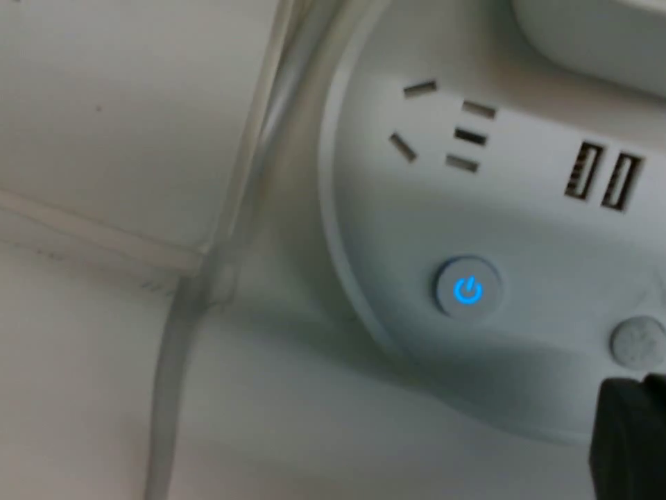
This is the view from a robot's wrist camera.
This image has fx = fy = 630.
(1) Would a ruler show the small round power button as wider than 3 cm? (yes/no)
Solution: No.
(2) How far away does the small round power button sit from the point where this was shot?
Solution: About 15 cm.
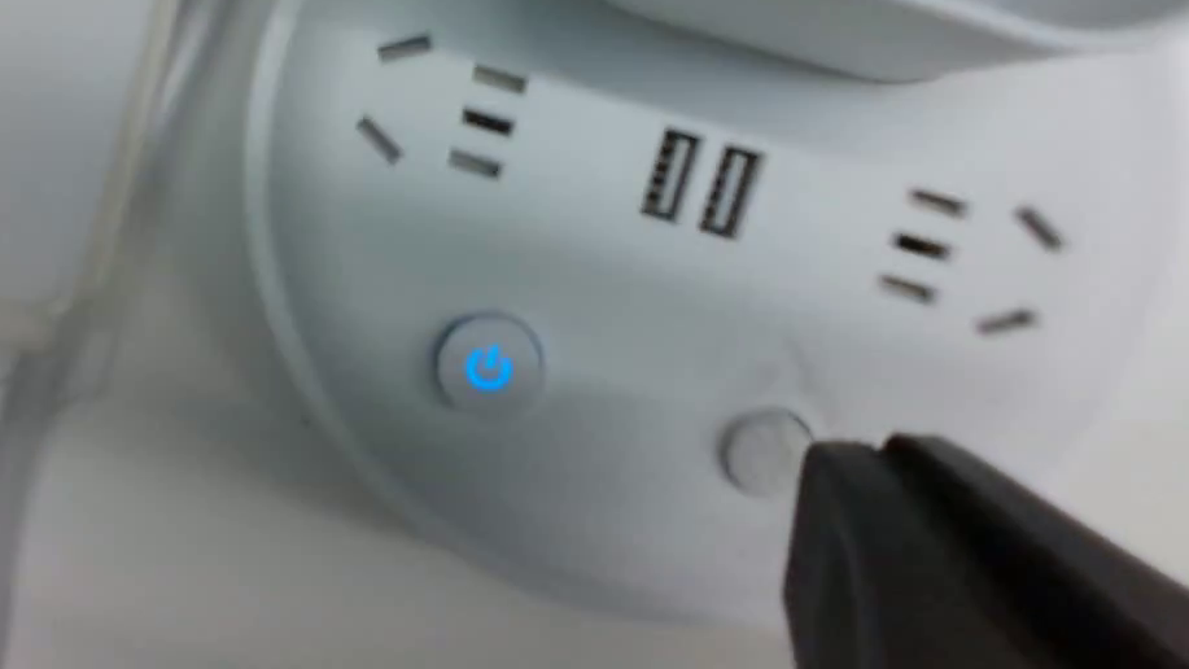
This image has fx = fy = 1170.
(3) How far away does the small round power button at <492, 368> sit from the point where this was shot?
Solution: About 17 cm.
